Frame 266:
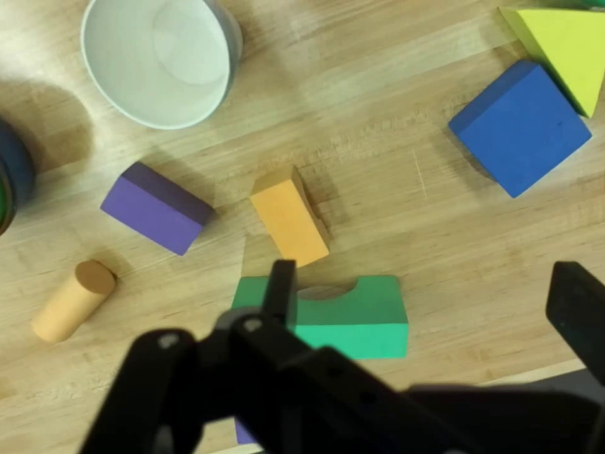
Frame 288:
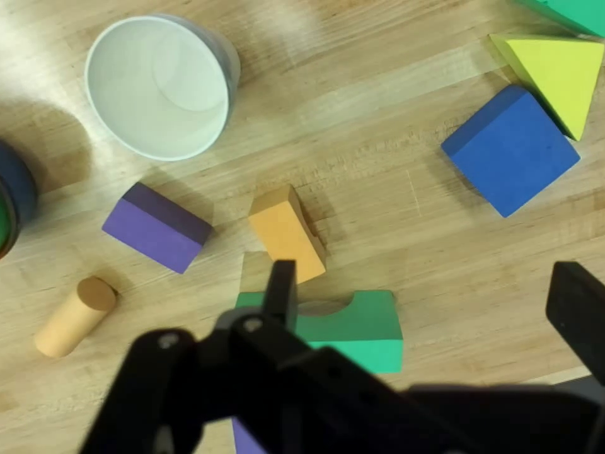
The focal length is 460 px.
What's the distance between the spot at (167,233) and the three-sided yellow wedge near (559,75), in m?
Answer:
0.325m
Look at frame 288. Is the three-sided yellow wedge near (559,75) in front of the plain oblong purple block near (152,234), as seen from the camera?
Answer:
Yep
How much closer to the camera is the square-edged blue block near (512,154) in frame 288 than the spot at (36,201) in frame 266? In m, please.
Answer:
0.081m
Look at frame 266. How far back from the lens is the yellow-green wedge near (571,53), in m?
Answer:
0.310m
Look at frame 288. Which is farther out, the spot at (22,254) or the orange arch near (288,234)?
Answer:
The spot at (22,254)
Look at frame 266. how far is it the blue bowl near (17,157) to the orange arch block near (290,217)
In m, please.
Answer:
0.218m
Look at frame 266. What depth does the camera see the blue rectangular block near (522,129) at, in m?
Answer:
0.336m
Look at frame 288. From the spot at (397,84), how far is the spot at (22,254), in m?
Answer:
0.376m
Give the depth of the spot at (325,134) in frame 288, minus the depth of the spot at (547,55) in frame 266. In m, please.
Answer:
0.077m
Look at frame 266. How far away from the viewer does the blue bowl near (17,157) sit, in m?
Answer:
0.383m
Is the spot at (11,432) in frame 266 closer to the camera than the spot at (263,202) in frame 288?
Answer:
Nope
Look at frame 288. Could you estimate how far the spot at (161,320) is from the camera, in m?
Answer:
0.480m
